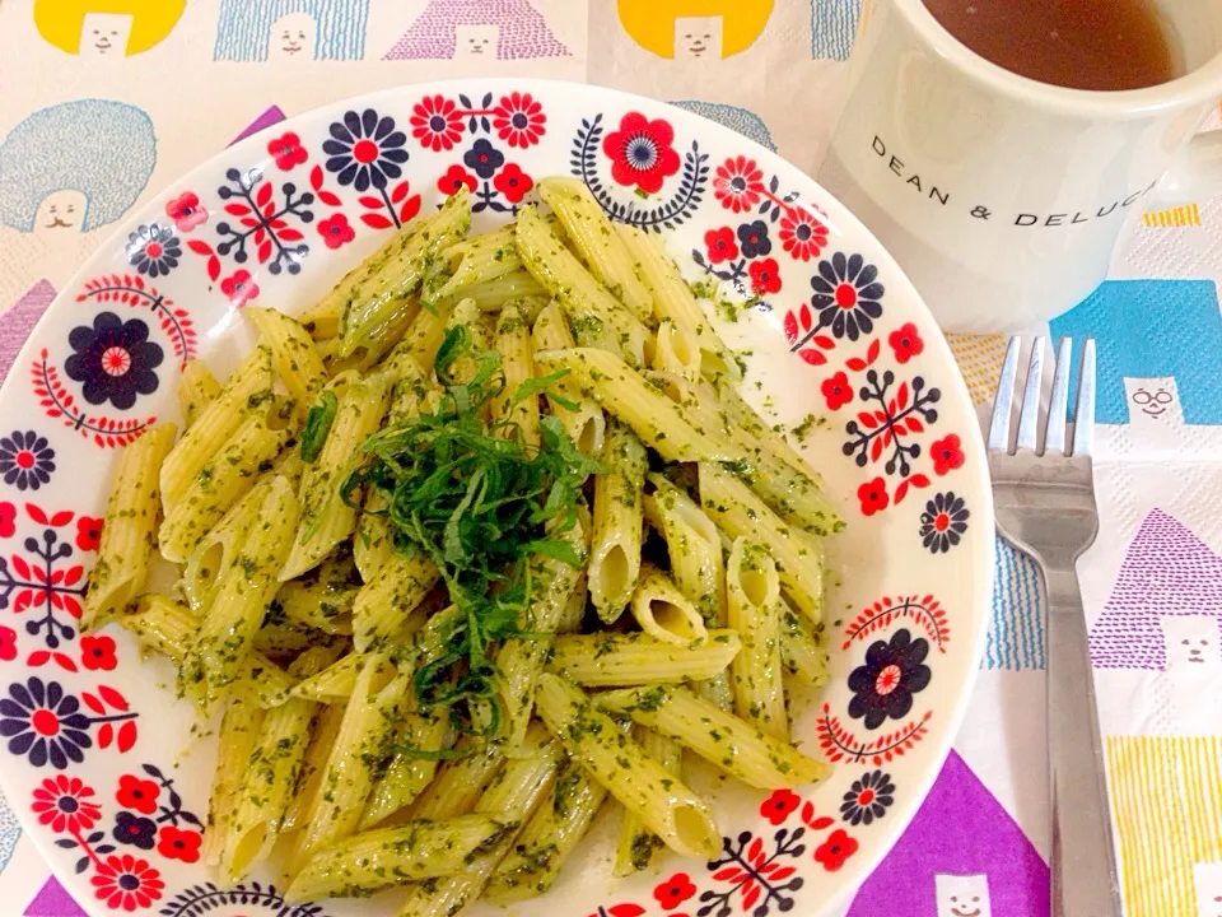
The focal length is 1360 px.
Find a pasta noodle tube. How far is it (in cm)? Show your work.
Location: (269, 782)
Edges: (231, 884), (315, 655)
Apparent size = √((315 − 231)² + (884 − 655)²) = 244 px
Real size ≈ 5.5 cm
Depth = focal length × real size ÷ apparent size = 1360 × 5.5 ÷ 244 = 30.7 cm
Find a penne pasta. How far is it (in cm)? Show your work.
Location: (716, 736)
Edges: (603, 693), (817, 780)
Apparent size = √((817 − 603)² + (780 − 693)²) = 231 px
Real size ≈ 5.2 cm
Depth = focal length × real size ÷ apparent size = 1360 × 5.2 ÷ 231 = 30.6 cm
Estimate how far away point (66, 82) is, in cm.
45.4
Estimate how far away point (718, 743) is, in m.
0.307
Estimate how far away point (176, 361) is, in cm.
37.4
